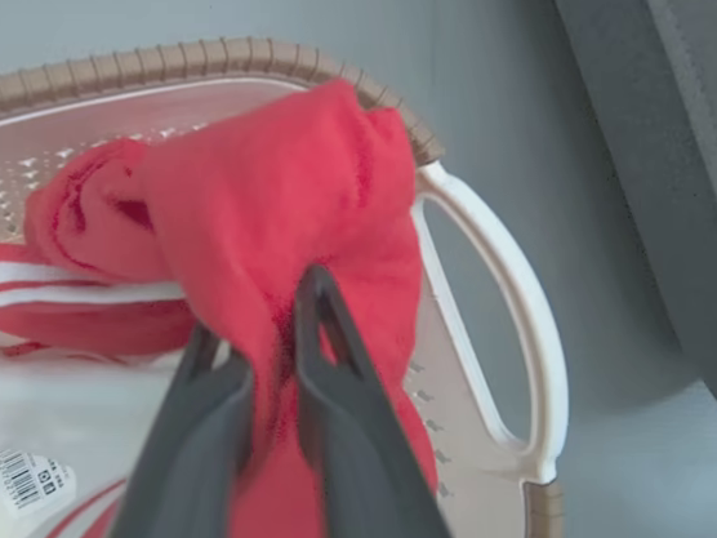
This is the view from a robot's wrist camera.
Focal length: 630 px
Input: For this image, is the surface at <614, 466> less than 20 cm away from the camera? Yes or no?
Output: no
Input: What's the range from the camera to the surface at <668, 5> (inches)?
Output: 12.6 in
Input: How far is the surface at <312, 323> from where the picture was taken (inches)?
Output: 3.6 in
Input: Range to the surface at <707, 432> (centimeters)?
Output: 48.0 cm
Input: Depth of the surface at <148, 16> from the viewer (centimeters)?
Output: 34.2 cm
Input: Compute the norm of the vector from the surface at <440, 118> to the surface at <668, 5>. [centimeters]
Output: 14.5 cm
